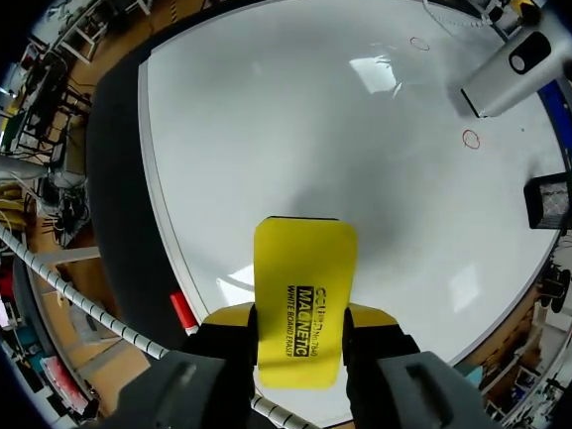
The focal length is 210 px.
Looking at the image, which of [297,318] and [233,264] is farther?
[233,264]

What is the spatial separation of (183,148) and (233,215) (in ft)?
0.287

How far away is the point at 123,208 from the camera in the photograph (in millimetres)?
189

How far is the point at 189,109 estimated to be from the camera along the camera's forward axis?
7.28 inches

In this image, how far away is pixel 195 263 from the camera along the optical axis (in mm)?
178

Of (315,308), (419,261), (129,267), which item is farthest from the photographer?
(129,267)

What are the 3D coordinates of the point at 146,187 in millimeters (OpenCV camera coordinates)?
(-150, -29, 186)

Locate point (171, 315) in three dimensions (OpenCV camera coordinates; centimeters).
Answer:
(-12.5, 10.7, 18.0)

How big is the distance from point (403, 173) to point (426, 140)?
0.052 metres

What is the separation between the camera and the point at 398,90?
6.80 inches

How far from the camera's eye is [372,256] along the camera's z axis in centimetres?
16.9

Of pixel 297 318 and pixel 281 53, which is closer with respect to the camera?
pixel 297 318

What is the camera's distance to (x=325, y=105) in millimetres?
176

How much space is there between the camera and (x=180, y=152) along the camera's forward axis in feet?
0.600

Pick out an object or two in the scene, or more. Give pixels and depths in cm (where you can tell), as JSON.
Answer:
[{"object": "eraser", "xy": [305, 269], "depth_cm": 8.9}, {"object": "probe", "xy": [504, 71]}]

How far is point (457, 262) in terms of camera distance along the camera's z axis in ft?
0.531

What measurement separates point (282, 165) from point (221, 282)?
0.383 feet

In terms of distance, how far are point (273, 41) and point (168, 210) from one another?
0.223 metres
